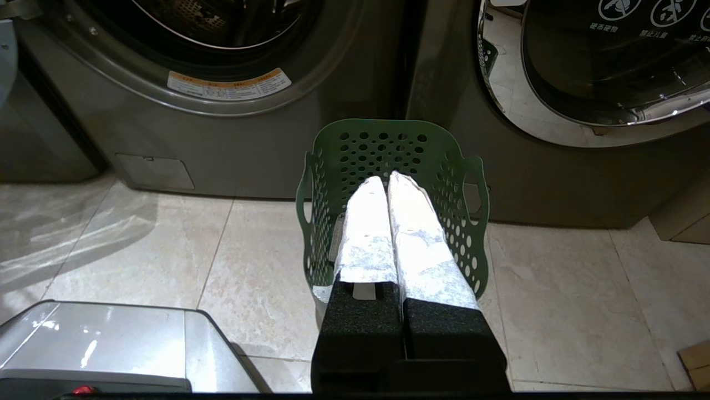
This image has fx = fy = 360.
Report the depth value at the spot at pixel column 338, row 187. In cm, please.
83.4
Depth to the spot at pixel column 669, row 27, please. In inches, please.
21.0
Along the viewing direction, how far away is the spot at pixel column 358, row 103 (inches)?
28.9
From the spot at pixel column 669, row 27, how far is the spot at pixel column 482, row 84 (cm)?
27.4
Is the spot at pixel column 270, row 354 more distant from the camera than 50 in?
no
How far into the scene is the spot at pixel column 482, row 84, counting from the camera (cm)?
63.4
